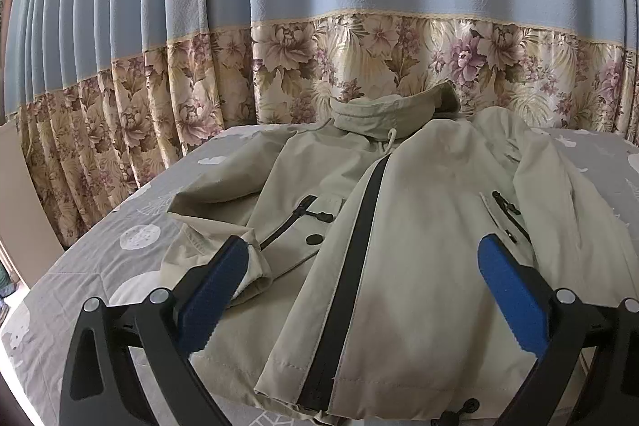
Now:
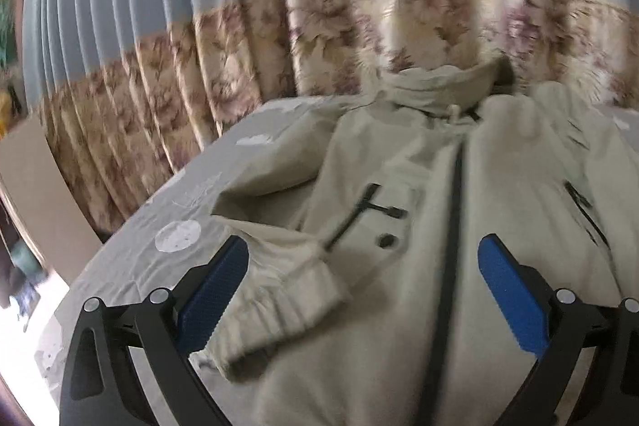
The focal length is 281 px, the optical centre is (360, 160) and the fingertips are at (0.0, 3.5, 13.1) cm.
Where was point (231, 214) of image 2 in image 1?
[184, 213]
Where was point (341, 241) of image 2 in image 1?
[275, 240]
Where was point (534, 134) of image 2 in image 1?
[465, 151]
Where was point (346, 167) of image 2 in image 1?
[288, 181]
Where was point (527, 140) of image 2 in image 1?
[457, 157]
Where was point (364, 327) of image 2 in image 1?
[285, 306]
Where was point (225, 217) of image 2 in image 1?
[178, 213]
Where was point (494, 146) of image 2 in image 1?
[413, 159]
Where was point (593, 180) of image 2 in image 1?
[519, 189]
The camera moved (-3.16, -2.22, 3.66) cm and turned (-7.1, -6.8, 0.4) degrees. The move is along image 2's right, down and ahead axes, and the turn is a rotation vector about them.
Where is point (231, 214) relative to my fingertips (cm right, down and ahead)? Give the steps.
Match in image 1: (184, 213)
Lens distortion: too large to triangulate
Depth by eye ≈ 22.0 cm
Right of the camera ≈ -11.2 cm
Down from the camera ≈ 4.7 cm
From the fingertips = (right, down, depth) − fingertips = (-11.2, 4.7, 22.0) − (0.0, 3.5, 13.1) = (-11.2, 1.2, 8.9) cm
Is that point where the fingertips would close? no
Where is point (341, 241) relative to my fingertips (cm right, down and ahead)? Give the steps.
Match in image 1: (275, 240)
Lens distortion: too large to triangulate
Depth by eye ≈ 22.0 cm
Right of the camera ≈ -1.6 cm
Down from the camera ≈ 6.5 cm
From the fingertips = (right, down, depth) − fingertips = (-1.6, 6.5, 22.0) − (0.0, 3.5, 13.1) = (-1.6, 3.0, 8.9) cm
Is that point where the fingertips would close? no
